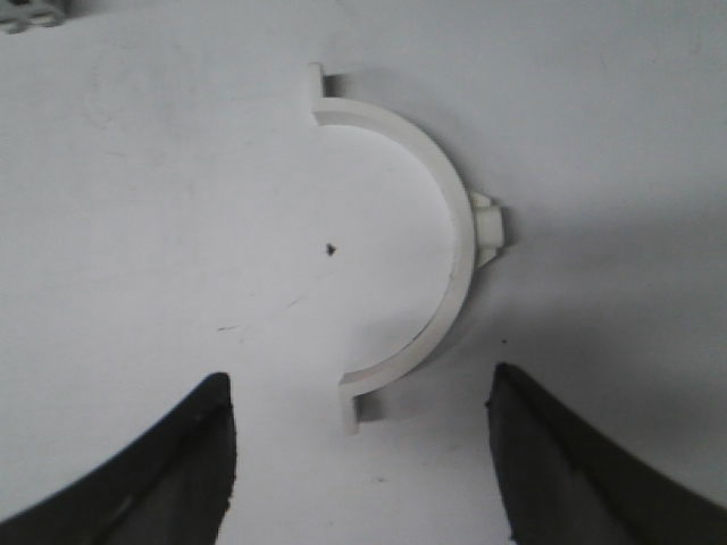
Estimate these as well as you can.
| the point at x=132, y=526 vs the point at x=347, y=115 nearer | The point at x=132, y=526 |
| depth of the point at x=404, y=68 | 0.249 meters |
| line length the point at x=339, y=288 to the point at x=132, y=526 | 0.183 meters |
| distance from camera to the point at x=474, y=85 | 0.247 meters |
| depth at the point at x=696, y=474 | 0.235 meters |
